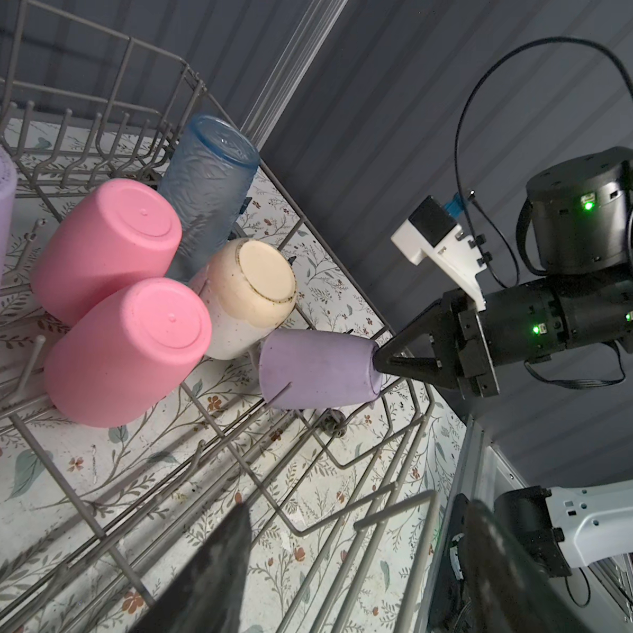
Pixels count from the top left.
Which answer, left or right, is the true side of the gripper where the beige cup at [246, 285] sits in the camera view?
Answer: left
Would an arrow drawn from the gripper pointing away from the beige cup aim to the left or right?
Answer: right
